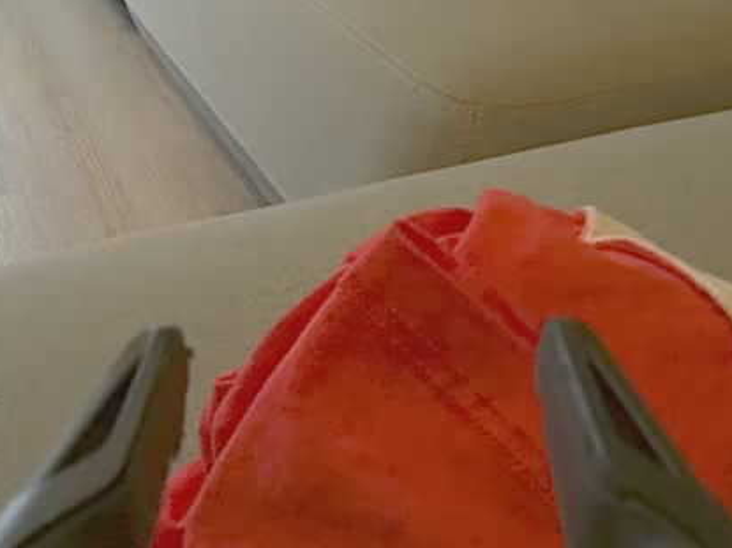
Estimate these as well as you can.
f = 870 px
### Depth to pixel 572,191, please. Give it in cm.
approximately 47.4 cm

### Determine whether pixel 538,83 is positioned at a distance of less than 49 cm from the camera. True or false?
false

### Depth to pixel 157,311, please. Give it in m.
approximately 0.392 m

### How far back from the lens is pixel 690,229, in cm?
approximately 44.7 cm

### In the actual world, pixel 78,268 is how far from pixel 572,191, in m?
approximately 0.262 m

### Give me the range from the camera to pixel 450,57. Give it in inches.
approximately 26.4 in

